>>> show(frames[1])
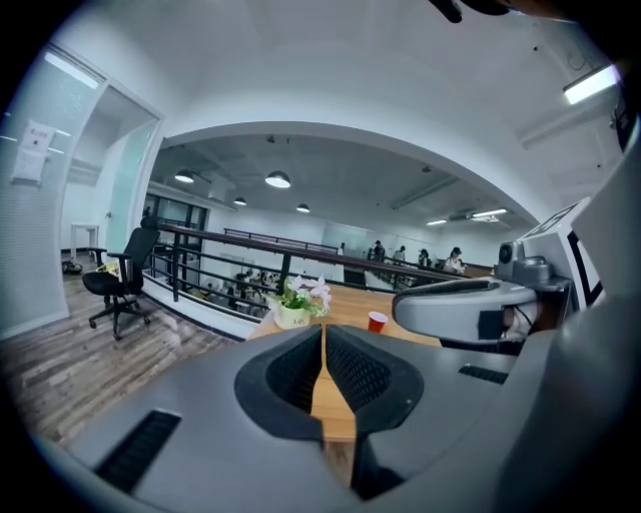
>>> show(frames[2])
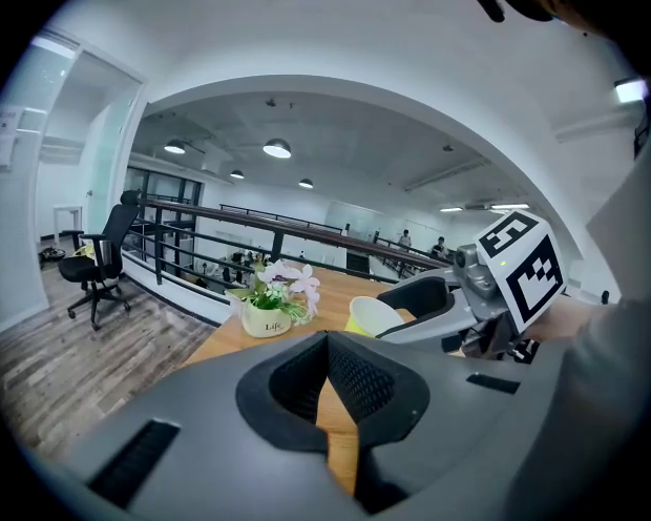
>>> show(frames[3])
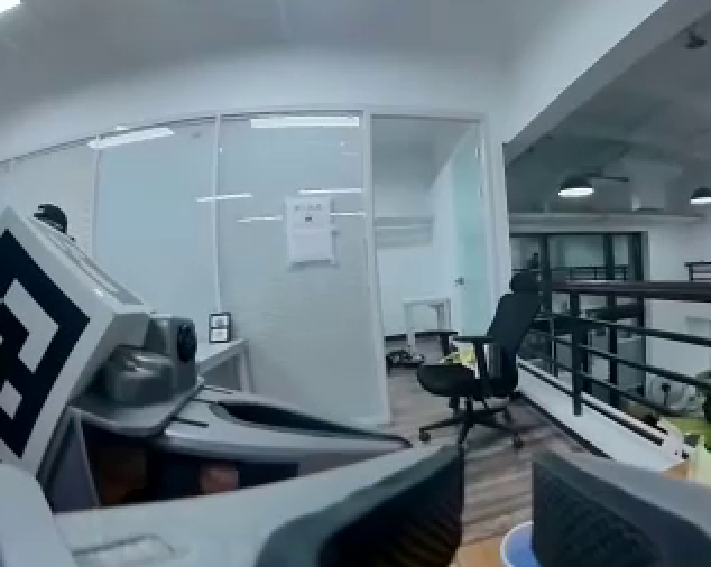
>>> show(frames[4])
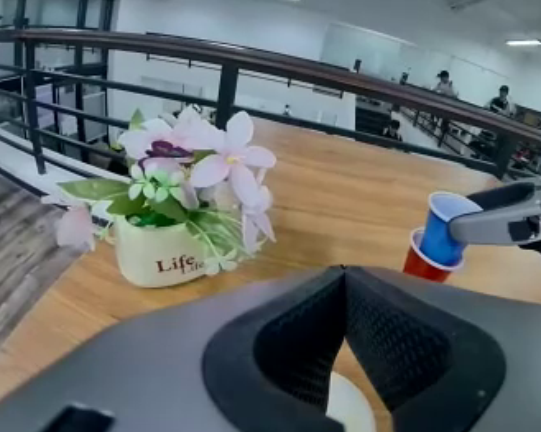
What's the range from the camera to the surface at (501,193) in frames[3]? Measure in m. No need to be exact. 2.4 m
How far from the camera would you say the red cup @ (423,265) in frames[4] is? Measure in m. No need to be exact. 0.3 m
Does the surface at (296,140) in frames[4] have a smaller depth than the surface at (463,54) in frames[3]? yes
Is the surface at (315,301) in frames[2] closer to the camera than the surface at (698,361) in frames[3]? yes
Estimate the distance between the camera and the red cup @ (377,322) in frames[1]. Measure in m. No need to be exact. 0.5 m
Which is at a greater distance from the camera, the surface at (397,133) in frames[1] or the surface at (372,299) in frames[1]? the surface at (397,133) in frames[1]
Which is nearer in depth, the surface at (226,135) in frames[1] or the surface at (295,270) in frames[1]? the surface at (226,135) in frames[1]
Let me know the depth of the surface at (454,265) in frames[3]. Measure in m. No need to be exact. 3.5 m
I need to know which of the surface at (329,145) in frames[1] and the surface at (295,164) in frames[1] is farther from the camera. the surface at (295,164) in frames[1]
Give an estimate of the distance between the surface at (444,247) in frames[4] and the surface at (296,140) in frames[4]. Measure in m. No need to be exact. 0.6 m
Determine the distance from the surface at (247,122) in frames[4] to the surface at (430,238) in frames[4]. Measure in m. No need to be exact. 0.2 m
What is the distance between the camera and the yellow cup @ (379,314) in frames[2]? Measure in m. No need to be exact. 0.2 m
